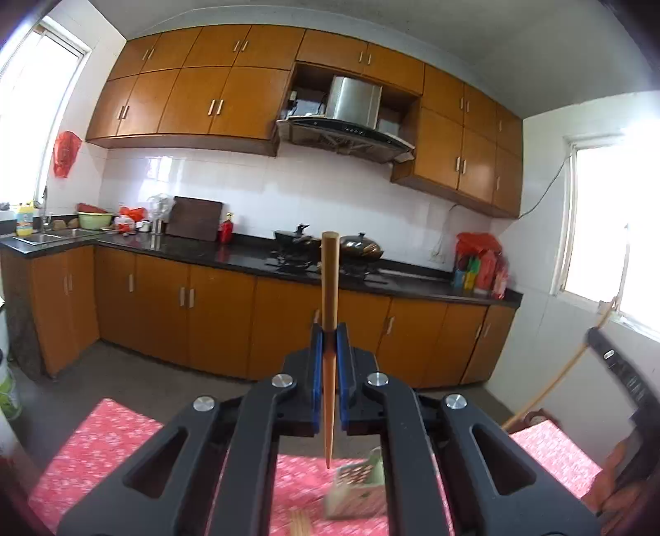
(1) What distance separates the glossy wall tiles at pixel (289,194) from the point at (173,281) in feet? Format: JSON
Solution: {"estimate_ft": 3.3}
(2) Camera distance of the point at (455,181) in feet? Format: JSON
Solution: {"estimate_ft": 5.1}
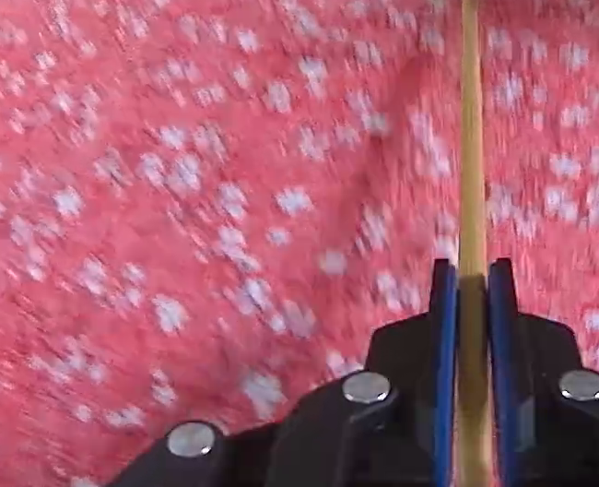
(3) What distance separates the point at (18,66) from the point at (454,165) in feet? Format: JSON
Solution: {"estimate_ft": 0.8}
(4) Camera distance of the point at (193,76) in feet? Format: JSON
Solution: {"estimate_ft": 0.8}
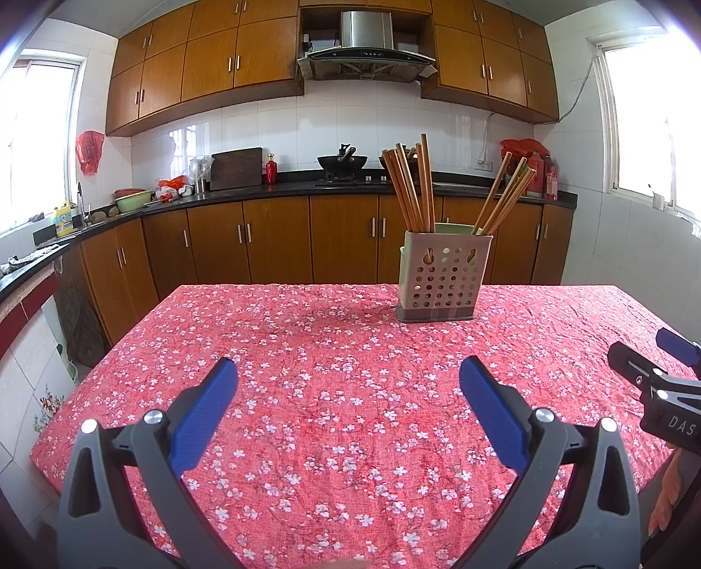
(5) What distance separates the dark counter at pixel (262,190) from the perforated grey utensil holder at pixel (445,273) in feet? Format: JSON
Solution: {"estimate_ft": 4.5}
(6) Camera distance of the table at pixel (262,332) in feet? Format: JSON
Solution: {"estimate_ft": 1.3}
